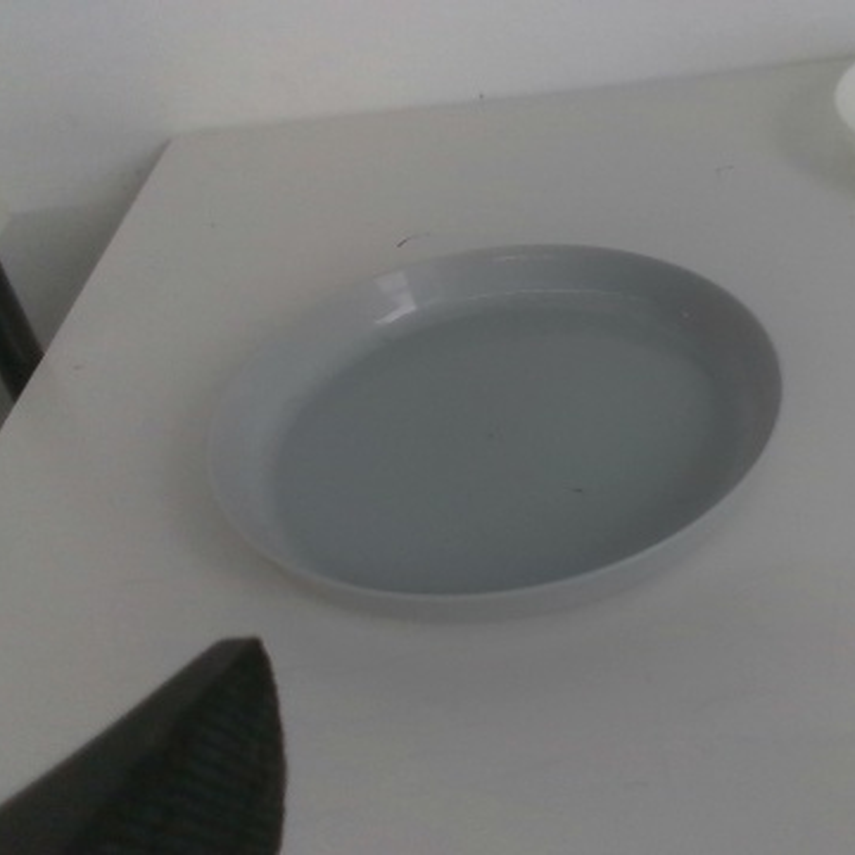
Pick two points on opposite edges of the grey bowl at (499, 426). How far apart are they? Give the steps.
True span ~ 19.2 cm
Edge pixels: (219, 461), (781, 381)
Span in pixels = sqrt((781 - 219)**2 + (461 - 381)**2) = 568 px
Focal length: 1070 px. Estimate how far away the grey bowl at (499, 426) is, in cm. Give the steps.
Depth = focal length * true span / span in pixels = 1070 * 19.2 / 568 = 36.2 cm
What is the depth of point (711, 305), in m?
0.404
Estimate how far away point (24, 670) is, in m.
0.314
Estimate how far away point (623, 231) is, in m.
0.480
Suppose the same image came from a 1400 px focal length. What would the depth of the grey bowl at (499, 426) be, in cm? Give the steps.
Depth = focal length * true span / span in pixels = 1400 * 19.2 / 568 = 47.3 cm
